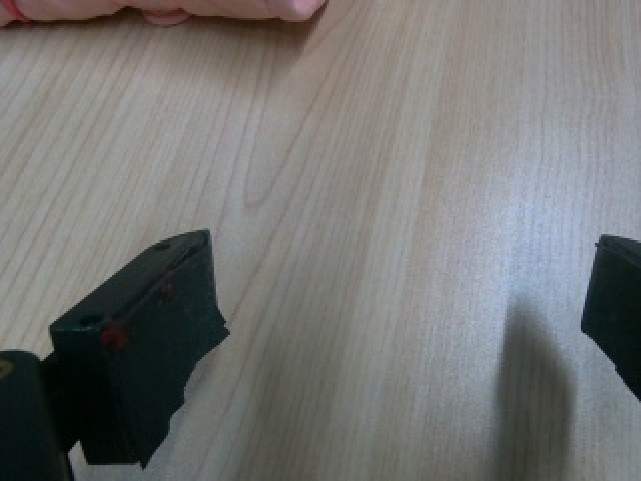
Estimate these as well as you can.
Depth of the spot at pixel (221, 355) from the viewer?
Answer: around 0.112 m
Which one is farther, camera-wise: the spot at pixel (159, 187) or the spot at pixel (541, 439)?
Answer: the spot at pixel (159, 187)
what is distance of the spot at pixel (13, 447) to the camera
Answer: around 0.053 m
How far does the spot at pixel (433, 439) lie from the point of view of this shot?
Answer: around 0.099 m
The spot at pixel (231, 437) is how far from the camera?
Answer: around 0.105 m
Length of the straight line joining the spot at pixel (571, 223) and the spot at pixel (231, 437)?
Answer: around 0.105 m
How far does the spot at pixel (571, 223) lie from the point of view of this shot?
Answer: around 0.116 m
